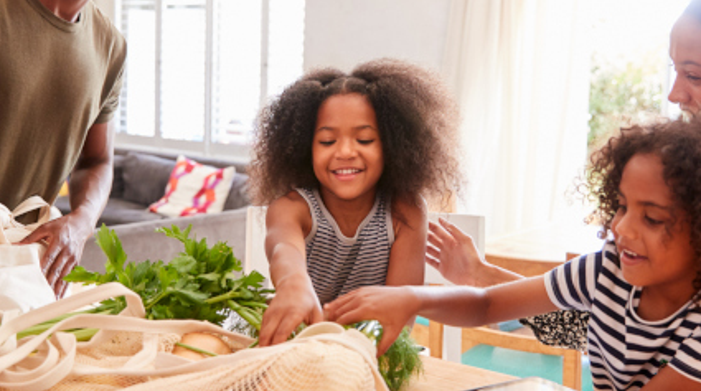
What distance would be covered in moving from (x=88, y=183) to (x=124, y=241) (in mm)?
1785

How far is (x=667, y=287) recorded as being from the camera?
3.63ft

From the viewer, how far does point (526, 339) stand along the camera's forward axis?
119 inches

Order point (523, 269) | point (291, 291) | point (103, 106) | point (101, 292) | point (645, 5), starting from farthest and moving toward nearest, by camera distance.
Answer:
point (645, 5), point (523, 269), point (103, 106), point (291, 291), point (101, 292)

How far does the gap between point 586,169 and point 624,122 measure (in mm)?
108

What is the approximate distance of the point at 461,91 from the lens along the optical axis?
17.5 ft

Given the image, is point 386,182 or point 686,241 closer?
point 686,241

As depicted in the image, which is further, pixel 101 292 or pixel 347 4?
pixel 347 4

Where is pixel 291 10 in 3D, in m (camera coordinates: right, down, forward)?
(-0.45, -1.41, 6.66)

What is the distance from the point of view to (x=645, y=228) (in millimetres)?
1051

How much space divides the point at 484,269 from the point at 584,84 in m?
3.57

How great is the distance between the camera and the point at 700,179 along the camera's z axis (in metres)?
1.02

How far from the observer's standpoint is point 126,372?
884 mm

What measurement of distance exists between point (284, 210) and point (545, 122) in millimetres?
3757

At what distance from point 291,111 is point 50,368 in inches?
31.8

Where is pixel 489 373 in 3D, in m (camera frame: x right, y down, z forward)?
(0.19, 0.25, 1.21)

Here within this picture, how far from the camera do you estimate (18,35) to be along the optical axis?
1.85 metres

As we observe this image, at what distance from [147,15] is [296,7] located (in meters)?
1.85

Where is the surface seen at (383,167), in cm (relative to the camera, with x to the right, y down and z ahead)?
(6, -5, 157)

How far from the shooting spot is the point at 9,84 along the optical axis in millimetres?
1843

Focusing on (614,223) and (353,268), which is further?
(353,268)

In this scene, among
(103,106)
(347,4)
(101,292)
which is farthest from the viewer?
(347,4)

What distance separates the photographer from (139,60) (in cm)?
793
